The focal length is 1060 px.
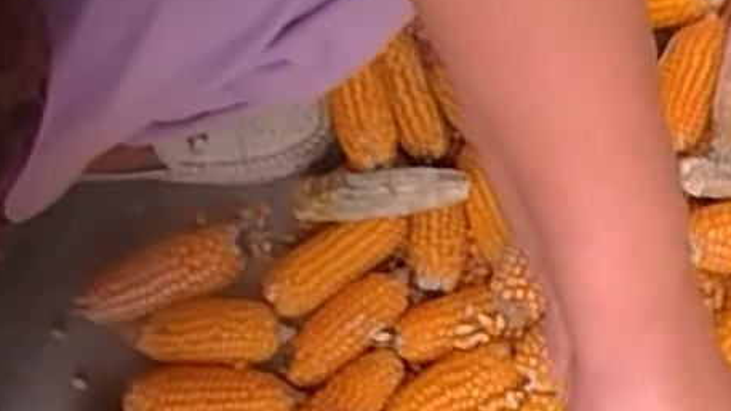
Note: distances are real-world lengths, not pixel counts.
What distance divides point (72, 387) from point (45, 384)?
0.055ft

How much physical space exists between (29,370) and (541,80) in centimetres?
47.8

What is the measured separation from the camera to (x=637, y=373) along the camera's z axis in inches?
11.13

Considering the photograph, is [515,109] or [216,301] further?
[216,301]

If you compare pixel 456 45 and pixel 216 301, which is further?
pixel 216 301

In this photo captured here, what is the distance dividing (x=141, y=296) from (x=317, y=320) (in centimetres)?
10.6

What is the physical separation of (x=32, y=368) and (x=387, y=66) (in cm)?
28.7

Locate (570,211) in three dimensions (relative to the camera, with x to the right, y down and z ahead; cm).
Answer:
(5.6, 0.2, 28.5)

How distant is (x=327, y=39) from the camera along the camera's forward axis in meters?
0.392

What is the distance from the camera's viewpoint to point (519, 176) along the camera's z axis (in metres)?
0.293

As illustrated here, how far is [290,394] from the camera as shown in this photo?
0.621 m

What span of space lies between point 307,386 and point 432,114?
182 mm

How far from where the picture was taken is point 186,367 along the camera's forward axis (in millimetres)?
625

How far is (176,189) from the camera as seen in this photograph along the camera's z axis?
0.698 m

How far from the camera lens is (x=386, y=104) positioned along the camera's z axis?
0.654m

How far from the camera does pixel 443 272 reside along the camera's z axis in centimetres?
62.7

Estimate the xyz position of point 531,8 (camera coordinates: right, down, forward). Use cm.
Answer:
(4.3, -5.1, 27.5)

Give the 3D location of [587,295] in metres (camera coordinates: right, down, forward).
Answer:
(0.061, 0.025, 0.286)

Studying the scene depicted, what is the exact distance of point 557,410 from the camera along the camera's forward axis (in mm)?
582

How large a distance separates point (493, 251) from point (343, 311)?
0.097m
